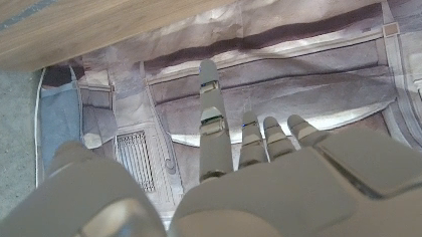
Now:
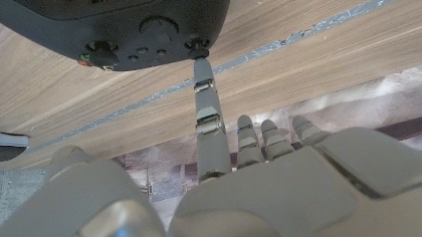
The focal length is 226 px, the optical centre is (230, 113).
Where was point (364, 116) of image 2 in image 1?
[307, 10]
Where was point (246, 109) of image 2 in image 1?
[200, 1]
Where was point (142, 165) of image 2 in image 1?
[101, 66]
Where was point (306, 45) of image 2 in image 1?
out of view
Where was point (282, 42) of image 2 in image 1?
out of view
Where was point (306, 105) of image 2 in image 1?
[258, 0]
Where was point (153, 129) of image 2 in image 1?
[105, 20]
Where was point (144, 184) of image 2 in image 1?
[106, 84]
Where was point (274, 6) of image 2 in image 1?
out of view
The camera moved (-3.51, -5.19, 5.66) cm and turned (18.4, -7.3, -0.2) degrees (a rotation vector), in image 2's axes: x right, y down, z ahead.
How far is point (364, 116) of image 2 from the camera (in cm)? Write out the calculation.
Match in image 1: (307, 10)
Lens distortion: small, but non-square pixels can throw off triangulation
Depth by eye ≈ 45.4 cm
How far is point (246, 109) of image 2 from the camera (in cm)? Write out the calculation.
Match in image 1: (200, 1)
Lens distortion: small, but non-square pixels can throw off triangulation
Depth by eye ≈ 50.6 cm
